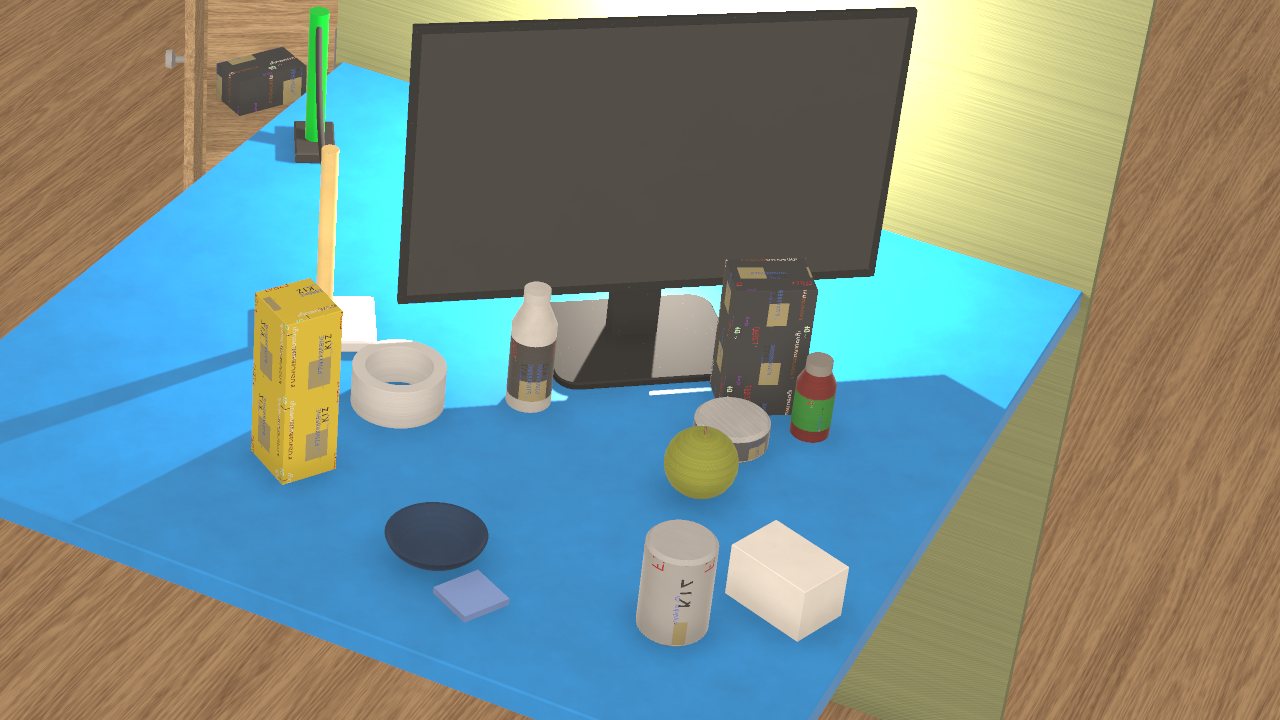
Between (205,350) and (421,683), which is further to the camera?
(421,683)

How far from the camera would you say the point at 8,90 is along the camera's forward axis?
17.293ft

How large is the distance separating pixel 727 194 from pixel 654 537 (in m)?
0.541

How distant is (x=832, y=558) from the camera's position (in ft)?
9.828

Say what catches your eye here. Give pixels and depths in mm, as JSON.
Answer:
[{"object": "can", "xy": [677, 582], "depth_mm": 2906}]

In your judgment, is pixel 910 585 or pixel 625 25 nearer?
pixel 625 25

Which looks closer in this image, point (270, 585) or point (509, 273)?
point (270, 585)

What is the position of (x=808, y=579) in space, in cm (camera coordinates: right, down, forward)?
(17.0, 22.1, 296.3)

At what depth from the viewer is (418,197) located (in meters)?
3.214

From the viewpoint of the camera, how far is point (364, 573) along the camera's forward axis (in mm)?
3007

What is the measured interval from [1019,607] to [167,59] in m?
1.424

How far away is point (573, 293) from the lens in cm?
333.9

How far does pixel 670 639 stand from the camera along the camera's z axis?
116.01 inches

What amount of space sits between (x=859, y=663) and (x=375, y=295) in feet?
3.218

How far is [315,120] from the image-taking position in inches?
144.65

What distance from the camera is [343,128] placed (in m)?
3.756

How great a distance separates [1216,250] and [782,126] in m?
2.111

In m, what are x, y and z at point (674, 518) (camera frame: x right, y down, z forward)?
(0.037, 0.169, 3.135)
